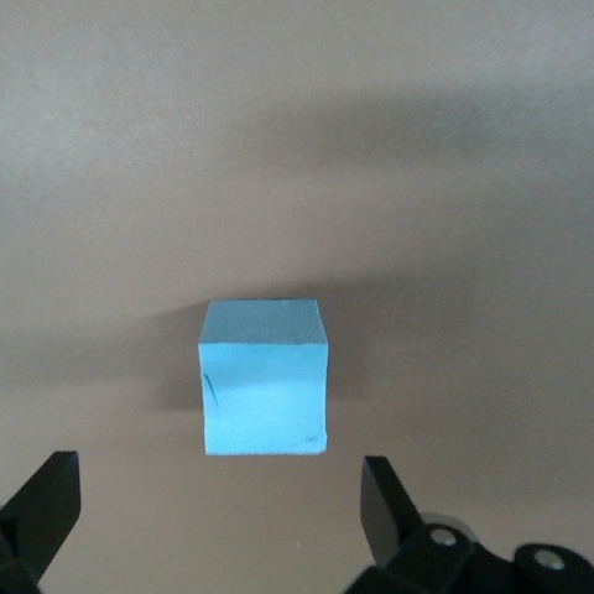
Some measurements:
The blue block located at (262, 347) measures 5.5cm across.
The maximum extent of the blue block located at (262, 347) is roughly 7.9cm.
